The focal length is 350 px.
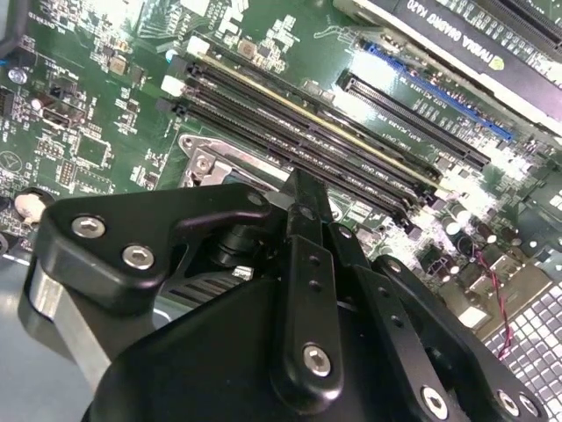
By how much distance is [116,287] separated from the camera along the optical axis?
0.220 ft

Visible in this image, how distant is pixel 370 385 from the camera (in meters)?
0.07

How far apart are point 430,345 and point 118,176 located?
0.591 feet

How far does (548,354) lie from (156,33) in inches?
10.84

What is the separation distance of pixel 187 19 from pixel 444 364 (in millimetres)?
173

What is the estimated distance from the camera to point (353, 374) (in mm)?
74

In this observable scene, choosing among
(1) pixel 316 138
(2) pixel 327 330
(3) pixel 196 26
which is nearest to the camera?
(2) pixel 327 330

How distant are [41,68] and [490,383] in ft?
0.73

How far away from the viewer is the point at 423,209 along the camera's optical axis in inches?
7.71

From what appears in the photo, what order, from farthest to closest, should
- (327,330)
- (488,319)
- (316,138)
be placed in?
(488,319)
(316,138)
(327,330)

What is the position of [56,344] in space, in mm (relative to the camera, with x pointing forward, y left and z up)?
(78, 51, -31)

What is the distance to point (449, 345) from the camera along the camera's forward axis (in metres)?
0.10

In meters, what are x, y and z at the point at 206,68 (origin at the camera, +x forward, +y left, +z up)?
(0.165, 0.035, 0.067)

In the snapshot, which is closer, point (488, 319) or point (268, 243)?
point (268, 243)

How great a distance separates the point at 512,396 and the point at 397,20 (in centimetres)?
10.4

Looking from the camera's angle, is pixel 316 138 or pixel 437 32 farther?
pixel 316 138

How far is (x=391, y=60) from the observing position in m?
0.16

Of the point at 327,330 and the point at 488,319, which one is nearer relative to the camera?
the point at 327,330

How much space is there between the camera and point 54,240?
67mm

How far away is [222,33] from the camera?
6.51 inches

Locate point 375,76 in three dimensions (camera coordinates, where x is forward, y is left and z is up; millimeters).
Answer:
(175, -48, 67)

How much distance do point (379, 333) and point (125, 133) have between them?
6.62 inches

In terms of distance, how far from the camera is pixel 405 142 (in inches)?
7.56
